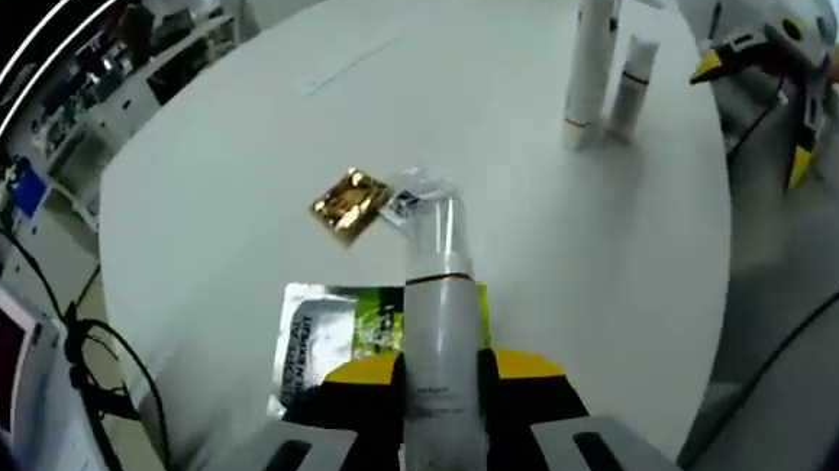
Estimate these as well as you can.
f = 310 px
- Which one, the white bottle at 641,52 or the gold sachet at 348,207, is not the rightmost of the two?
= the gold sachet
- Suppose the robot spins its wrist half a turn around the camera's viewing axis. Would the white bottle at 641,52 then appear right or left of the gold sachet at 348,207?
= left
